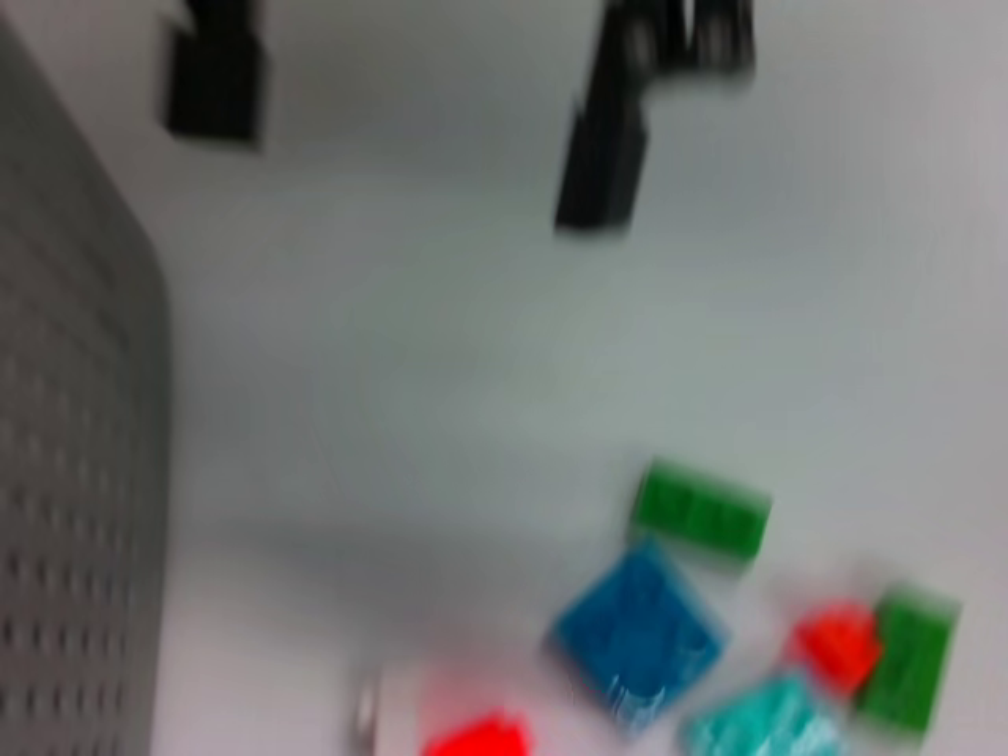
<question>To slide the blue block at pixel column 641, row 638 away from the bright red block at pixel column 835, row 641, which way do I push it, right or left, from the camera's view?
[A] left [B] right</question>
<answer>[A]</answer>
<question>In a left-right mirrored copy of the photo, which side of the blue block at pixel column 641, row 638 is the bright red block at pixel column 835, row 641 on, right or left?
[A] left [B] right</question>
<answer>[A]</answer>
